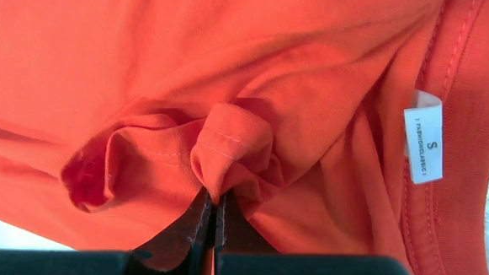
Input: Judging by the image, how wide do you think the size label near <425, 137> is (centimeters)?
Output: 1.2 cm
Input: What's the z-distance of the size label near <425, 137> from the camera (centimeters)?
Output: 10.8 cm
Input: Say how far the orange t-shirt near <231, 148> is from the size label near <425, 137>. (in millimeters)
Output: 66 mm
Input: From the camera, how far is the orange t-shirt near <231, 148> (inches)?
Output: 5.0 in
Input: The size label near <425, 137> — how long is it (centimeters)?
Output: 3.2 cm
